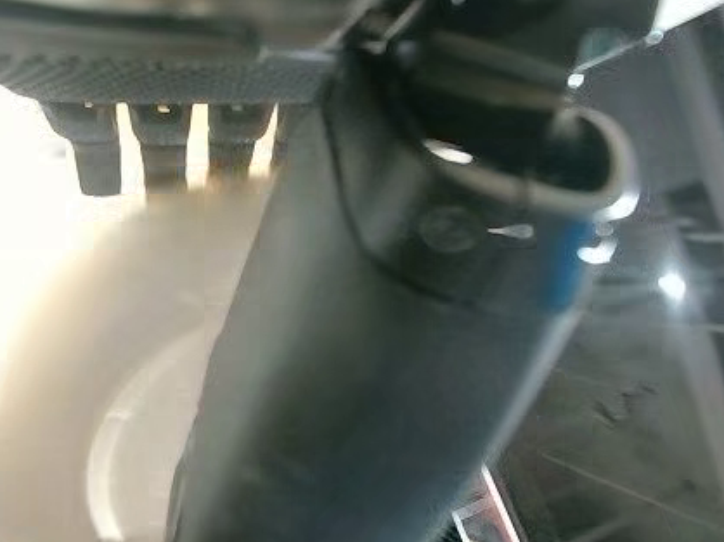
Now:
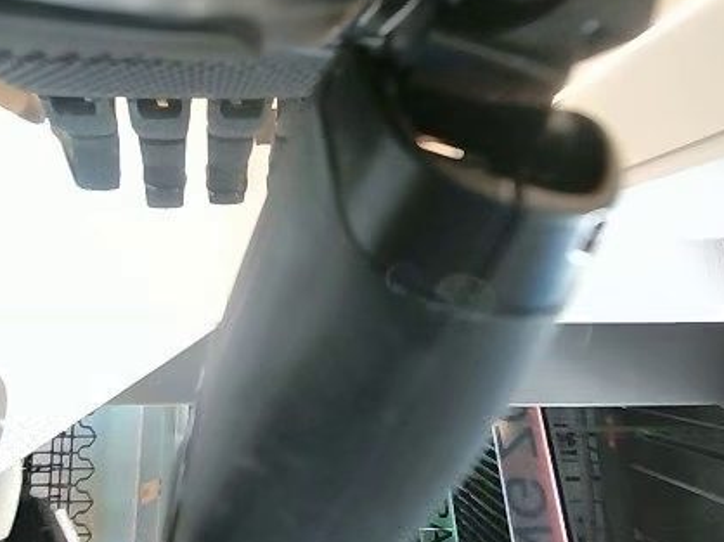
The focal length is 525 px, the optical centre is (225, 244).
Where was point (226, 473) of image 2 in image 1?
on the gripper
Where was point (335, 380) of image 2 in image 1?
on the gripper
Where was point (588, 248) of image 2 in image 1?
on the gripper
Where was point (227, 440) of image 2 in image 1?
on the gripper
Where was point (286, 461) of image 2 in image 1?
on the gripper
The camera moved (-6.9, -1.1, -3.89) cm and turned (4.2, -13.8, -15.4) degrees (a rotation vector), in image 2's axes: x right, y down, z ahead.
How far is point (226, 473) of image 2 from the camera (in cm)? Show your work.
Match in image 1: it moves with the camera, so can't triangulate
Estimated depth ≈ 7.6 cm
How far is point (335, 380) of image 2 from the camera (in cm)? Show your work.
Match in image 1: it moves with the camera, so can't triangulate
Estimated depth ≈ 6.2 cm
